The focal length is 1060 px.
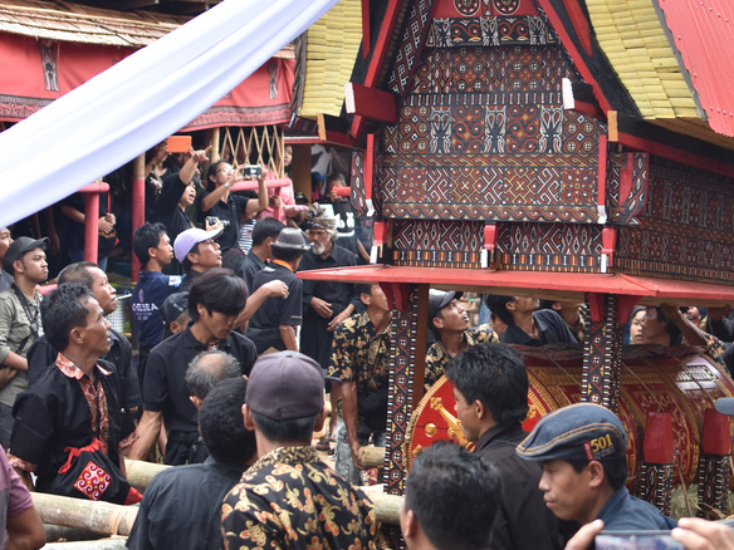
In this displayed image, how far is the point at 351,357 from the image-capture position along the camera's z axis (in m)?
7.30

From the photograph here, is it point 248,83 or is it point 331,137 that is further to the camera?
point 248,83

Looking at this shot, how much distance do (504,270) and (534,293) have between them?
2.48ft

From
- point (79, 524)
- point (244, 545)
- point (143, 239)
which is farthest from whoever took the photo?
point (143, 239)

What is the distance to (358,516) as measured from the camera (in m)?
3.46

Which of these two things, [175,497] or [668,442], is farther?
[668,442]

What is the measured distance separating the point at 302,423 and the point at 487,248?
2.19 metres

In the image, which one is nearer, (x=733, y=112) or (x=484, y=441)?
(x=484, y=441)

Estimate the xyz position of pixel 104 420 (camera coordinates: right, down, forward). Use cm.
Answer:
(-129, 72, 528)

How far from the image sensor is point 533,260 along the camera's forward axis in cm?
547

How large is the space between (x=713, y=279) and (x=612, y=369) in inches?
53.9

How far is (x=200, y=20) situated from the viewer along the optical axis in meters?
4.43

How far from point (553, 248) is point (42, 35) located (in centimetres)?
610

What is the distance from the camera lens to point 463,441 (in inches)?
216

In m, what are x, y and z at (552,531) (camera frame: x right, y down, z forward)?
(0.70, 0.96, 3.98)

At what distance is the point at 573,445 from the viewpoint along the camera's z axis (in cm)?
331

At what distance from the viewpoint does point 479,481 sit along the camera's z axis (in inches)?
114

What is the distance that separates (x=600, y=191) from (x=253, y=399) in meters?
2.34

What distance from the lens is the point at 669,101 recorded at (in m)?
4.86

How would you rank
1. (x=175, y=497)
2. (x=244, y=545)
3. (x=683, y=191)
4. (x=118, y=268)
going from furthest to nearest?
(x=118, y=268) > (x=683, y=191) > (x=175, y=497) > (x=244, y=545)

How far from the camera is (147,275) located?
893cm

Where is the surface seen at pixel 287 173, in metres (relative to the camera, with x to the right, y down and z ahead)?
(-1.14, -1.45, 15.27)

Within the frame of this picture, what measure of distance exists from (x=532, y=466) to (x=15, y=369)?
4151mm
